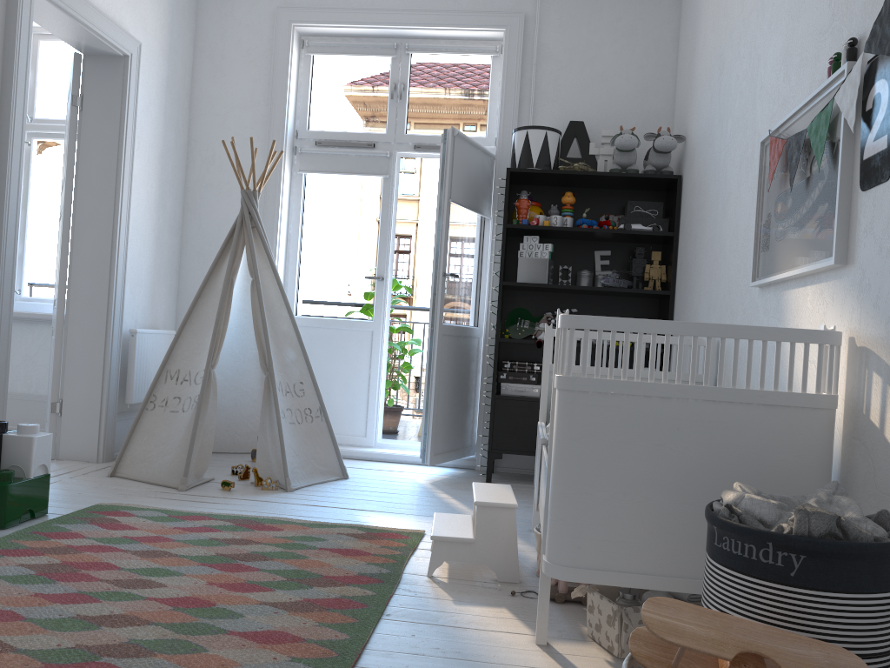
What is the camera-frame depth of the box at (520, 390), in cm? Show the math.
Edges: (500, 388), (540, 391)
Actual size parallel to the image plane: about 22.2 cm
Size in pixels = sqrt((540 - 500)^2 + (391 - 388)^2) = 40 px
Focal length: about 770 px
Distance = focal length * actual size / size in pixels = 770 * 22.2 / 40 = 427.4 cm
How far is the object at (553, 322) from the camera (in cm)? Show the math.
Edges: (539, 336), (576, 308)
Actual size parallel to the image plane: about 25.9 cm
Size in pixels = sqrt((576 - 539)^2 + (336 - 308)^2) = 46 px
Distance = focal length * actual size / size in pixels = 770 * 25.9 / 46 = 433.5 cm
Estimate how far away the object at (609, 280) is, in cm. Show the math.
Edges: (578, 280), (641, 283)
Actual size parallel to the image plane: about 34.5 cm
Size in pixels = sqrt((641 - 578)^2 + (283 - 280)^2) = 63 px
Distance = focal length * actual size / size in pixels = 770 * 34.5 / 63 = 421.7 cm
